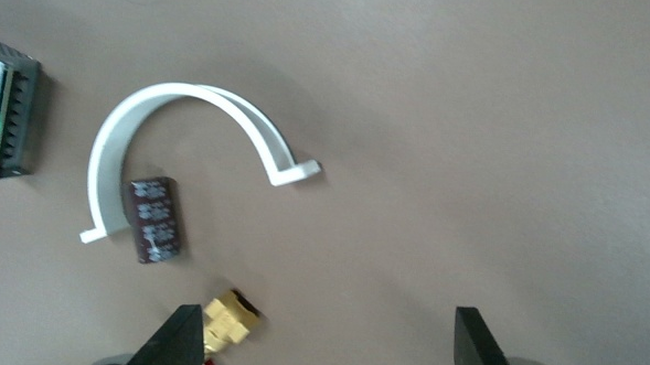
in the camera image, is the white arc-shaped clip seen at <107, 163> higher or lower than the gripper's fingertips higher
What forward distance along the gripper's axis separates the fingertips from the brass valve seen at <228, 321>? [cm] 13.7
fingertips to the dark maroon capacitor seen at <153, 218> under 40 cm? yes
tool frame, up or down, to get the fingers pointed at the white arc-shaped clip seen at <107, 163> up
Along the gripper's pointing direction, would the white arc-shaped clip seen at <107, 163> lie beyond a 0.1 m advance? yes
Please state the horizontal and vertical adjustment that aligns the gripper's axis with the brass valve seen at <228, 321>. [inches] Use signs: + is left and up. (3.2, -2.4)
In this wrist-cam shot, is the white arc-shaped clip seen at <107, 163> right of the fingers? no
